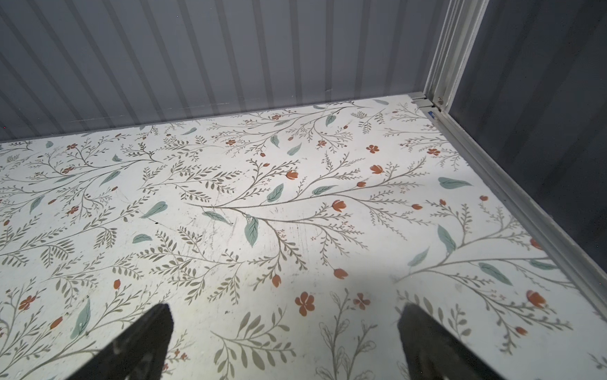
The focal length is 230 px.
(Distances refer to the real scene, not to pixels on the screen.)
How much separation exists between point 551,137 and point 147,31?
22.21 inches

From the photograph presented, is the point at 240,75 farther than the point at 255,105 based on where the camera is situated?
No

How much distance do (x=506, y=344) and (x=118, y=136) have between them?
55.6 cm

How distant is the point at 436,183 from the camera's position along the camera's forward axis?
0.913ft

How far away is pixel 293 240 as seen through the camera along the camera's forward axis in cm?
23.9

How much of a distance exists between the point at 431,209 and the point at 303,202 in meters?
0.134

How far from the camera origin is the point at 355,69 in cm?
42.7

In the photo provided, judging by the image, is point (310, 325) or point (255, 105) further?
point (255, 105)

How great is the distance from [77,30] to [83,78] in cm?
7.9

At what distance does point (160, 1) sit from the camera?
333 mm

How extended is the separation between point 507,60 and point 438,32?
12.3cm

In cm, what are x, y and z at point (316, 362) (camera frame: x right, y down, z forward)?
(0.9, 11.4, 17.1)

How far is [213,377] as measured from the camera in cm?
16.6

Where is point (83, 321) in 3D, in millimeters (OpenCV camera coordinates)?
(-192, 108, 193)

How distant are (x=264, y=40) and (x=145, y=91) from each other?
24.6 centimetres

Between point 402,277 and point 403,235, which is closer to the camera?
point 402,277

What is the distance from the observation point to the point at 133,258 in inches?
9.17

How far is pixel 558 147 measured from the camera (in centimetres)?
27.4

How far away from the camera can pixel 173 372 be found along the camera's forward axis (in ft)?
0.553

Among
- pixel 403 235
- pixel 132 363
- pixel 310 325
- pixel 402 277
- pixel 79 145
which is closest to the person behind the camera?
pixel 132 363

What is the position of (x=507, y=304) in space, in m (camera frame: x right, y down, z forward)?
(0.153, 0.081, 0.192)

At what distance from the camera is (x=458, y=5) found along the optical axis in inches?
14.39

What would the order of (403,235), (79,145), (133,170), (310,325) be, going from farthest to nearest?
(79,145) → (133,170) → (403,235) → (310,325)
